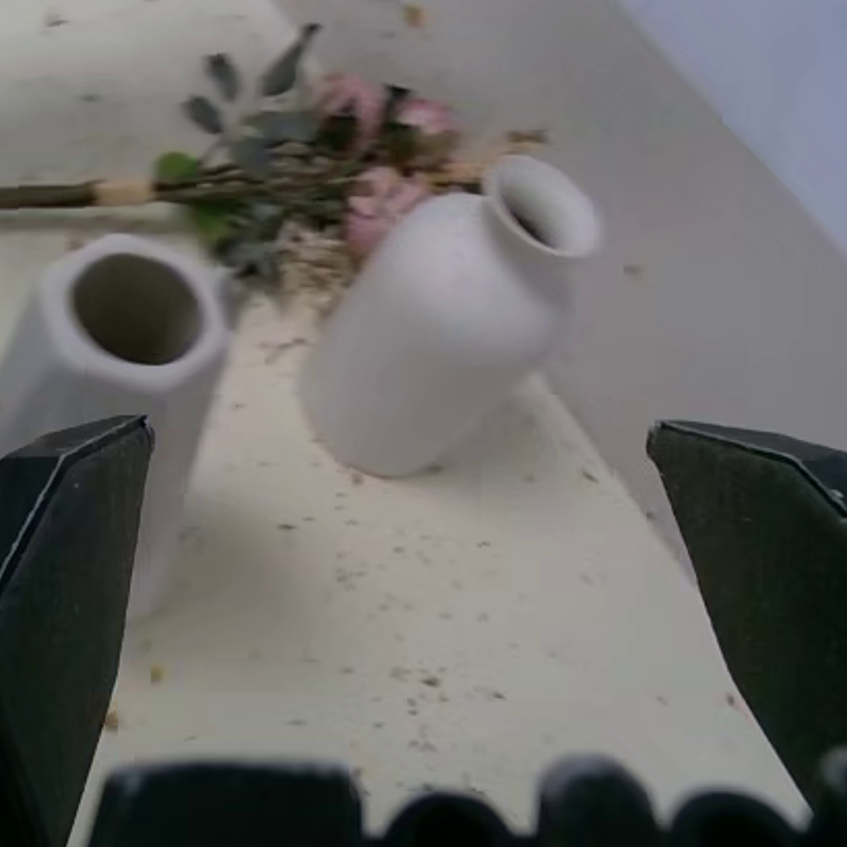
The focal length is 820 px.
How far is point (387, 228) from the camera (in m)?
0.38
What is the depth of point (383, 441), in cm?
33.5
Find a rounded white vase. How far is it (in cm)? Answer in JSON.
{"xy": [457, 308], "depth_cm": 27.9}
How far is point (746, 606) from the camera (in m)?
0.09
